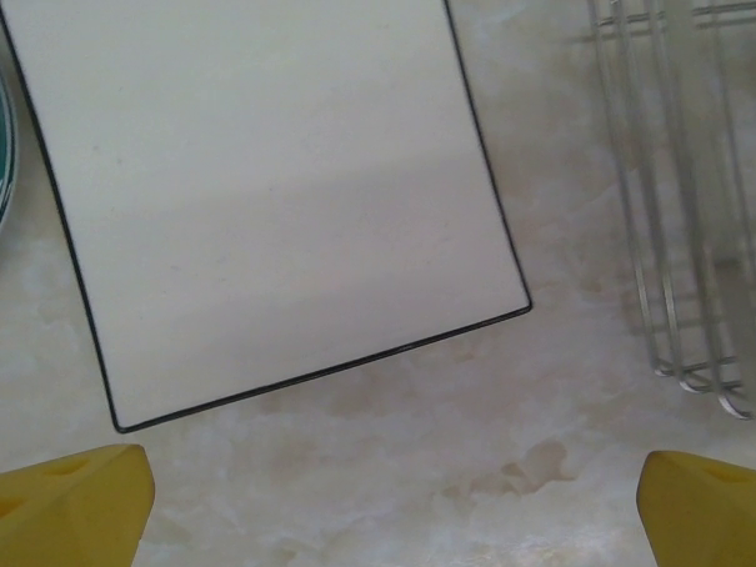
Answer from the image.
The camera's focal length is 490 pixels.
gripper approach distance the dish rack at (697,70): 0.128 metres
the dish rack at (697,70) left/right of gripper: Right
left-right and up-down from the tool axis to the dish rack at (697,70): Right: 0.111 metres, up: 0.067 metres
